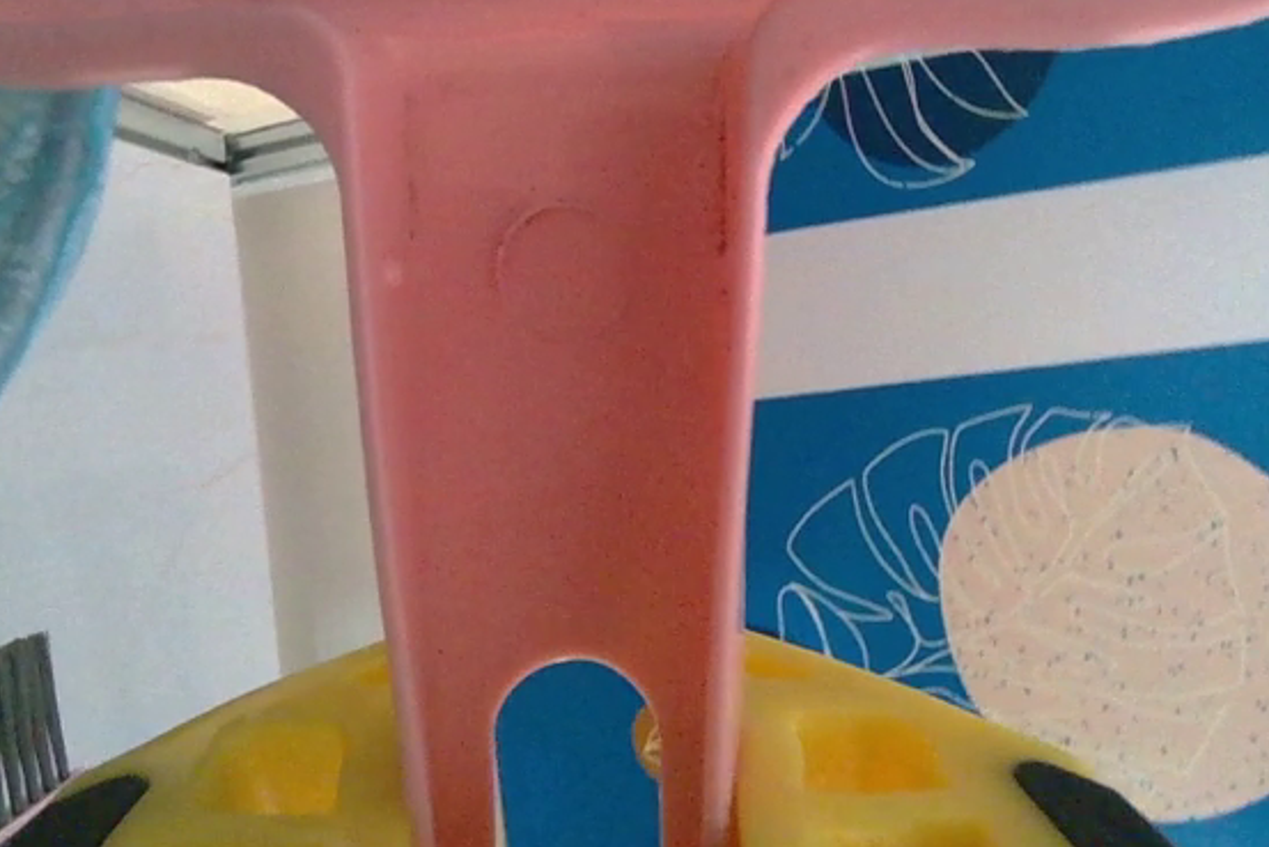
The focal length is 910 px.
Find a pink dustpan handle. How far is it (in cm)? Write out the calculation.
Location: (554, 198)
Edges: (370, 459), (744, 459)
Span in the image = 744 - 370 = 374 px
True span ≈ 2.5 cm
Distance = focal length * true span / span in the image = 910 * 2.5 / 374 = 6.1 cm
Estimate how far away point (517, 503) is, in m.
0.067
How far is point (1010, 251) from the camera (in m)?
0.578
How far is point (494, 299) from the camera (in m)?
0.062
